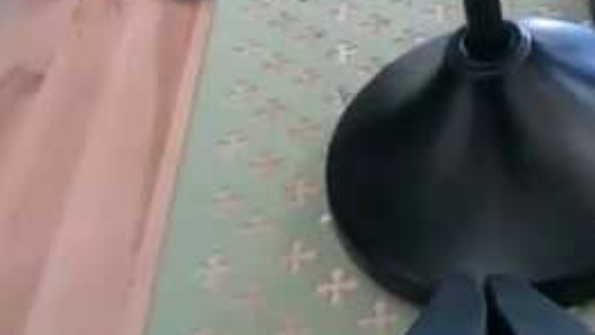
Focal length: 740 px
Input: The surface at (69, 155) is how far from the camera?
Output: 0.413 m.
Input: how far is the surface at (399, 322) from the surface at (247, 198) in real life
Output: 0.046 m.
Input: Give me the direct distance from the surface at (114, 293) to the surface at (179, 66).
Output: 0.149 m.
